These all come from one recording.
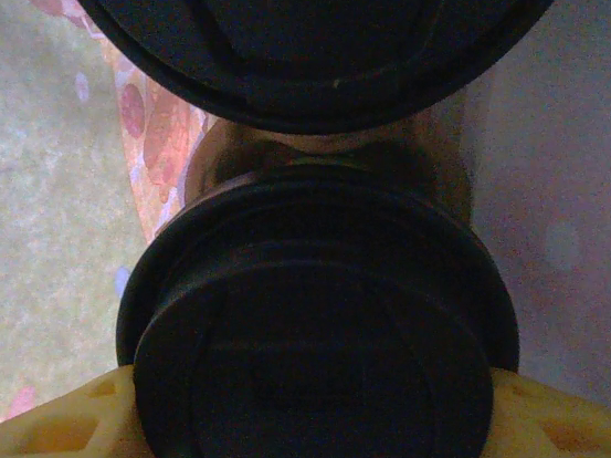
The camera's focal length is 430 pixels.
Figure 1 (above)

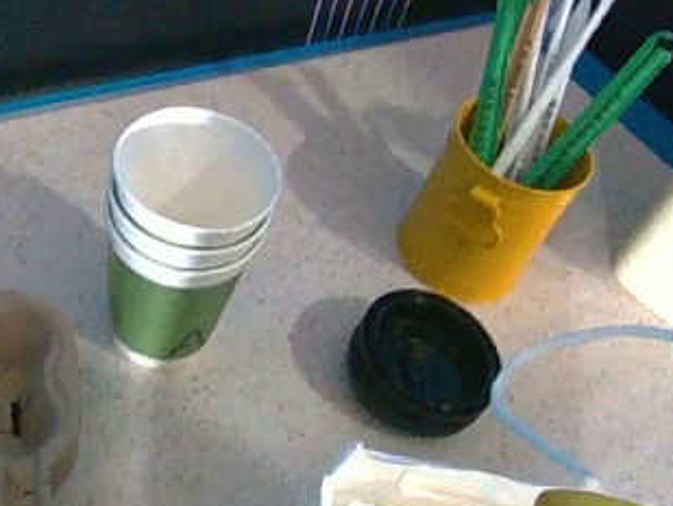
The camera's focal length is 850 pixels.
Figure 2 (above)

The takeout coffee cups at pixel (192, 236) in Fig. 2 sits 15.9 inches from the camera.
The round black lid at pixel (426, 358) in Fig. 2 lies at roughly 21.5 inches from the camera.
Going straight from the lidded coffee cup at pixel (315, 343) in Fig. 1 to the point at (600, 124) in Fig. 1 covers 2.9 inches.
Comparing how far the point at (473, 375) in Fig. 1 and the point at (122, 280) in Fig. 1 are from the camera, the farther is the point at (122, 280) in Fig. 1.
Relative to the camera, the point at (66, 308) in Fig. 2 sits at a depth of 20.4 inches.
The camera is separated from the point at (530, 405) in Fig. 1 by 2.8 inches.
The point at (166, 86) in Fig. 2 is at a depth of 27.1 inches.
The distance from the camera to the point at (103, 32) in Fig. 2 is 25.3 inches.
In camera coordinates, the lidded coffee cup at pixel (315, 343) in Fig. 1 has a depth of 2.9 inches.
